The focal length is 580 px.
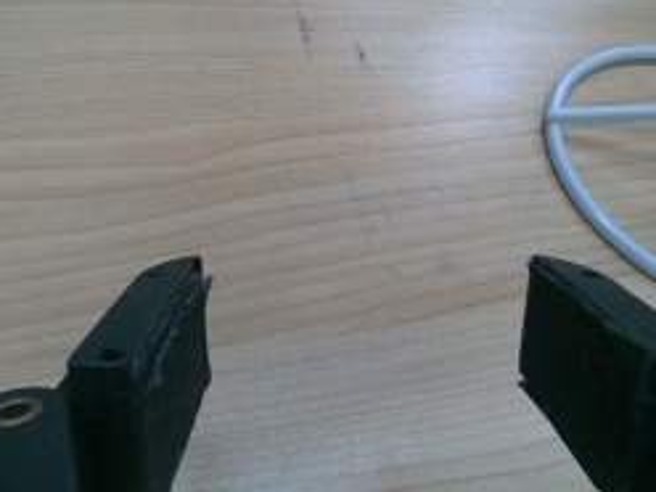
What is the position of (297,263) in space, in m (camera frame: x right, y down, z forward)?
(-0.009, 0.005, 0.175)

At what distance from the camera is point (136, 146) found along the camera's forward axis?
0.632 feet

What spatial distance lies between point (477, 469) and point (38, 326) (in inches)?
4.85

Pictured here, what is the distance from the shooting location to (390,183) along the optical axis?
0.198 meters

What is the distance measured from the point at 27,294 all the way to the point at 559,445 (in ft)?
0.498

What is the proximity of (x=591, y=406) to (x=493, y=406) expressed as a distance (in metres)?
0.077

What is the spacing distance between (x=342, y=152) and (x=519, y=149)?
6.7cm

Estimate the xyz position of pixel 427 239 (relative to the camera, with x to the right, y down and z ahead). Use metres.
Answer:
(0.032, -0.002, 0.186)

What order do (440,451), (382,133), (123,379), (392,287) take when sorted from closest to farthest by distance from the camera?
1. (123,379)
2. (440,451)
3. (392,287)
4. (382,133)

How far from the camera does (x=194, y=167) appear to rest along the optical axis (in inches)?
7.51

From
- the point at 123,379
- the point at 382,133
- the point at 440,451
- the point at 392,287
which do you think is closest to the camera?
the point at 123,379

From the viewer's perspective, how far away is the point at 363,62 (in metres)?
0.232

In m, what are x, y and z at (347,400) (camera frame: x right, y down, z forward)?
(0.005, 0.042, 0.153)

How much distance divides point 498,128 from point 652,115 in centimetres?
6.0

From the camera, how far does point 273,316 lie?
164 millimetres

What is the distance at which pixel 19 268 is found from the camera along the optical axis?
0.162 m

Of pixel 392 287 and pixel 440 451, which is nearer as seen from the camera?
pixel 440 451

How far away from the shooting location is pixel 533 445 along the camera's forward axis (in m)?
0.152

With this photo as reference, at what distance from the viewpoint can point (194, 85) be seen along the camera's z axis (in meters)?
0.213

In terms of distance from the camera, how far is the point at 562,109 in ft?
0.724

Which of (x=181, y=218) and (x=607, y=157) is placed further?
(x=607, y=157)

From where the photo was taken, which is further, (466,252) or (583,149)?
(583,149)
